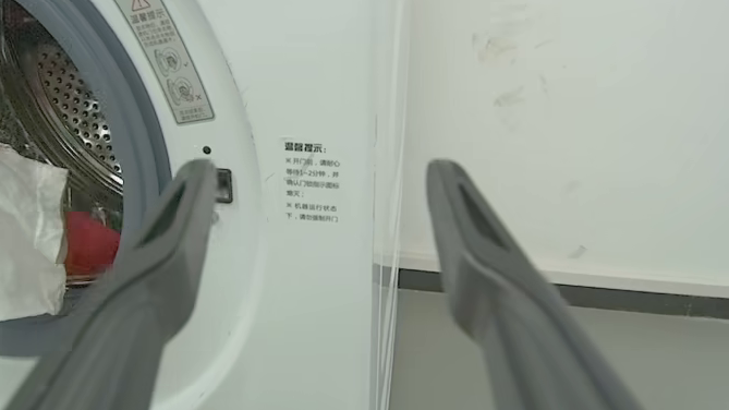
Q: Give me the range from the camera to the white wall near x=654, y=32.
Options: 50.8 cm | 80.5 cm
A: 80.5 cm
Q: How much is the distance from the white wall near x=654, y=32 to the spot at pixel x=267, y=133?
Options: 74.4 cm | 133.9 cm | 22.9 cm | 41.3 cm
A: 74.4 cm
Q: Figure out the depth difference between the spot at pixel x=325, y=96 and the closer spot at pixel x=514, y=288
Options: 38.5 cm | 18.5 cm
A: 18.5 cm
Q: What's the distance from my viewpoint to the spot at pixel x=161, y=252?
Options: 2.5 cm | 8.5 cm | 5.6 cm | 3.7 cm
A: 8.5 cm
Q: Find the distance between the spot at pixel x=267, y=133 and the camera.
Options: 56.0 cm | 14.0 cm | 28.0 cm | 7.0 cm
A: 28.0 cm
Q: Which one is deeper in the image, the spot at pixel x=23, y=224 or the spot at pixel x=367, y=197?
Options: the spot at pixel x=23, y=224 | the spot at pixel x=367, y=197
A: the spot at pixel x=23, y=224
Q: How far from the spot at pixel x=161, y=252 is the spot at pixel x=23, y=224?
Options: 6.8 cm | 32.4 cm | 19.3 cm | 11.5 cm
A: 32.4 cm
